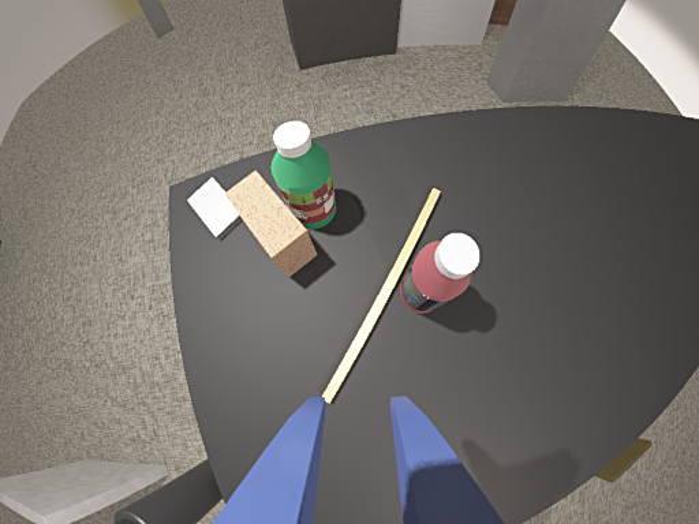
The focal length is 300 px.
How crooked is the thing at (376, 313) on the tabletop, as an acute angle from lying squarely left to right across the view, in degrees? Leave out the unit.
61
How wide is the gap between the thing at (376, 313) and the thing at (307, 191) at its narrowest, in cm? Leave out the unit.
9.0
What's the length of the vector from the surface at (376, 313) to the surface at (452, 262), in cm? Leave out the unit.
13.1
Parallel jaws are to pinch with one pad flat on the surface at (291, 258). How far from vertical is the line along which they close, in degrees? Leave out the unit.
90
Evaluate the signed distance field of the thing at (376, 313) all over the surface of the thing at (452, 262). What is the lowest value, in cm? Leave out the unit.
0.5
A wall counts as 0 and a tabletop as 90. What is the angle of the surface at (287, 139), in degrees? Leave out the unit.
89
